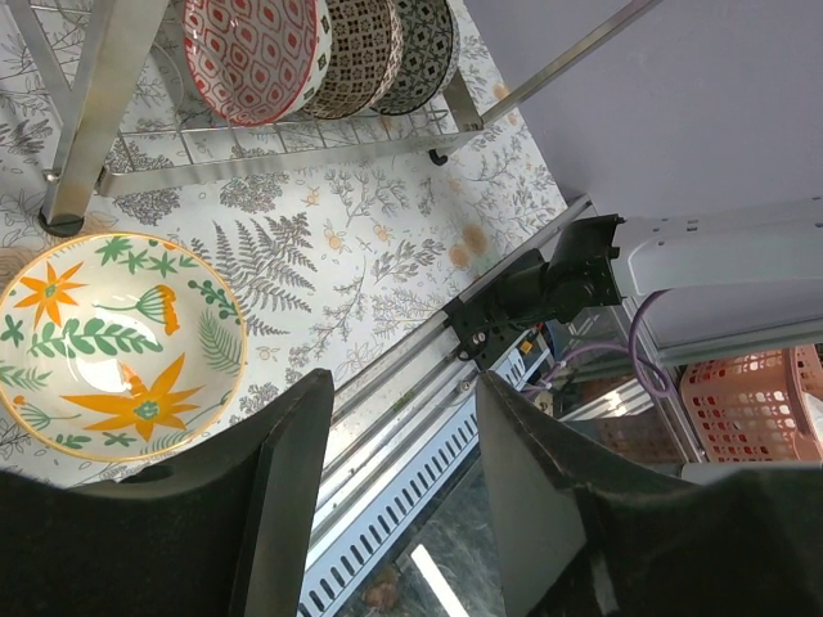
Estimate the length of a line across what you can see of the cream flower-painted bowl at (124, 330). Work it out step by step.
Physical size ≈ 12.0 cm
Edges: (123, 234), (123, 459)
Size in pixels = 459 - 234 = 225 px
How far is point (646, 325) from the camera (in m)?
0.810
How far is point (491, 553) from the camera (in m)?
0.475
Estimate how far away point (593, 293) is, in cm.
46.7
